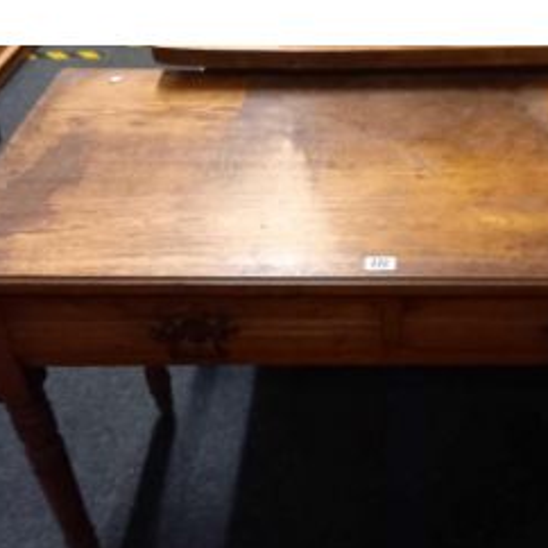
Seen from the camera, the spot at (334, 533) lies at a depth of 185.1cm.
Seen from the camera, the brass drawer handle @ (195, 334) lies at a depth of 135.5cm.
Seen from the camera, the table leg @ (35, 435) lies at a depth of 146.5cm.
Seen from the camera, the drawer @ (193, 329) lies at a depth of 135.1cm.
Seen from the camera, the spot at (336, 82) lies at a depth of 164.3cm.
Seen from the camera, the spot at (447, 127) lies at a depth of 153.7cm.
